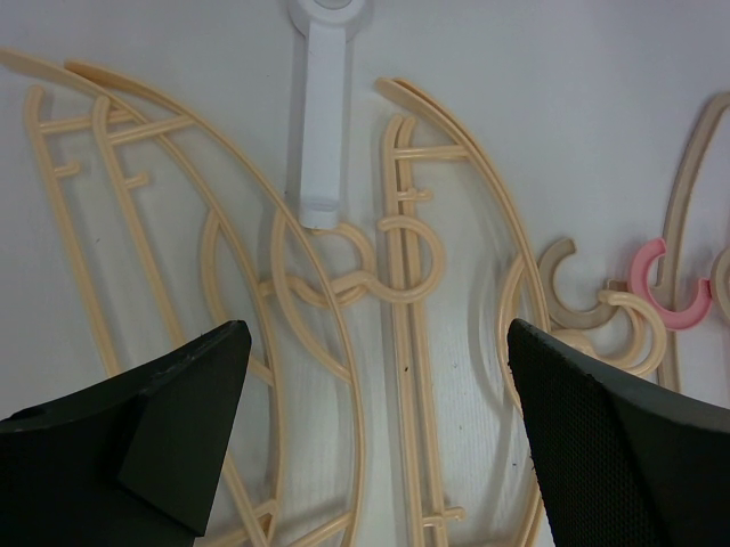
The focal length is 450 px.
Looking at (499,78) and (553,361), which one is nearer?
(553,361)

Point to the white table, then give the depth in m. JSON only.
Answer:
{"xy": [593, 114], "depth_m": 0.392}

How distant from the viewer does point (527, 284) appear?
35.4 cm

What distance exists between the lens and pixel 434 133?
0.36 meters

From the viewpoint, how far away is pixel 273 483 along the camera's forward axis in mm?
309

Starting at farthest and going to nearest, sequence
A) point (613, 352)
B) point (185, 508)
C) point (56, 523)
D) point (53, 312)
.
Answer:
point (613, 352) > point (53, 312) > point (185, 508) > point (56, 523)

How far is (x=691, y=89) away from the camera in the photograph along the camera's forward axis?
41.3cm

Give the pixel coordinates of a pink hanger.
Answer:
[639, 284]

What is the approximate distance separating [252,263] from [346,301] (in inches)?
2.90

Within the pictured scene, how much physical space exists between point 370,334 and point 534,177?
0.630 ft

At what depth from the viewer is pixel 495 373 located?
348 mm

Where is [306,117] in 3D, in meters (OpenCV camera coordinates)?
(-0.047, -0.115, 0.326)

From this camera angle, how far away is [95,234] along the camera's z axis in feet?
1.01

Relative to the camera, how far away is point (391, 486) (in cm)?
32.3

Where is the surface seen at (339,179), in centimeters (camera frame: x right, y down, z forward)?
(-2.3, -6.9, 32.6)

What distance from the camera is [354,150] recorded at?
34.9 cm

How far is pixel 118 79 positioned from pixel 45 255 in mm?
133

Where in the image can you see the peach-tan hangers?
(402, 377)

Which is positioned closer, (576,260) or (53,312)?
(53,312)

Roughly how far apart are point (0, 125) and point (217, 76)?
0.15 metres
